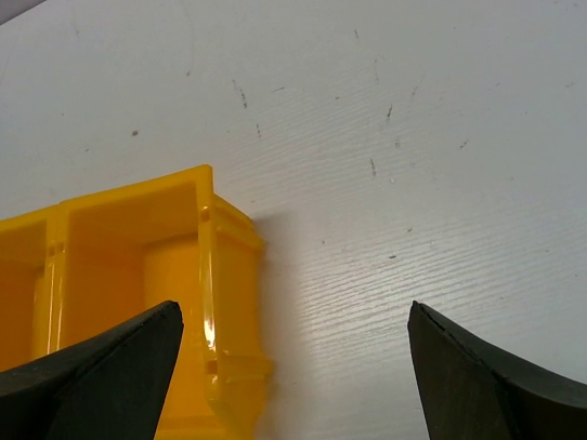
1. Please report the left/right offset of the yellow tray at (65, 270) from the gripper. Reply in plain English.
Roughly 6.2 inches to the left.
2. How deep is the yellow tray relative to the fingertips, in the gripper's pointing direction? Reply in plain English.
About 3.6 inches.
